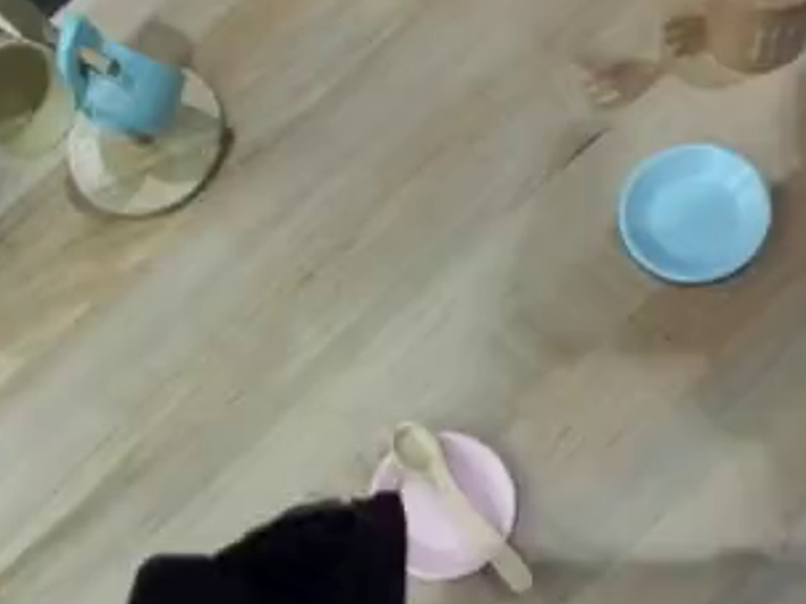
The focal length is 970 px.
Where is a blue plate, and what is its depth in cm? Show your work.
Location: (695, 195)
Edges: (621, 214), (770, 214)
Size in the image = 770 - 621 = 149 px
Physical size ≈ 7.7 cm
Distance = focal length × physical size / size in the image = 970 × 7.7 / 149 = 50.1 cm
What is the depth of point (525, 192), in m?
0.549
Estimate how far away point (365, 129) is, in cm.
57.4
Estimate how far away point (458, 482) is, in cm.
51.7
